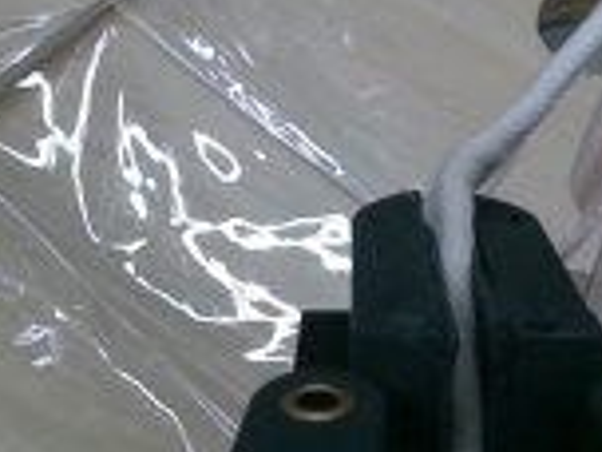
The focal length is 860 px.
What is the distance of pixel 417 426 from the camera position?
0.08 m

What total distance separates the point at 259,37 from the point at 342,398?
1.013 ft

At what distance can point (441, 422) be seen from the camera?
78 mm

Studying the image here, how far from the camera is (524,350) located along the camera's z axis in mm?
74

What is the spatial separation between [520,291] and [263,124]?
270 millimetres

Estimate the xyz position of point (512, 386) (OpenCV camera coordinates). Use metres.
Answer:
(0.019, 0.014, 0.075)

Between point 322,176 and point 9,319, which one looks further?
point 322,176

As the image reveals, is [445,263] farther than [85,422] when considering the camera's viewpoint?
No

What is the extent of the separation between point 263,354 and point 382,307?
225mm

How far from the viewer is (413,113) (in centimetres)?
34.9

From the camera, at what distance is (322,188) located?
13.07 inches

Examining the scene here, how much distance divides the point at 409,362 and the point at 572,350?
0.047 feet

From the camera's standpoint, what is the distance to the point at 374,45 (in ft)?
1.20

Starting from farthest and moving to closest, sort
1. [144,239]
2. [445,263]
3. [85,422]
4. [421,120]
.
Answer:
1. [421,120]
2. [144,239]
3. [85,422]
4. [445,263]

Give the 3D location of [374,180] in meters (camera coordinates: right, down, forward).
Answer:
(0.029, -0.018, 0.333)

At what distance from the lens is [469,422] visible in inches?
3.23

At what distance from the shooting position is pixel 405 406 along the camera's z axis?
0.08 metres

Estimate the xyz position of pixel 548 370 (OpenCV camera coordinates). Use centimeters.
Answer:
(2.2, 1.3, 7.4)

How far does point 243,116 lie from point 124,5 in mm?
77

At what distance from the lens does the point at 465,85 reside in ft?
1.17

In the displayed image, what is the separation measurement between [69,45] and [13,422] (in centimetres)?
15.6

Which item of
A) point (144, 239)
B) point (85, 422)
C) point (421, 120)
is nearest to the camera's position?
point (85, 422)
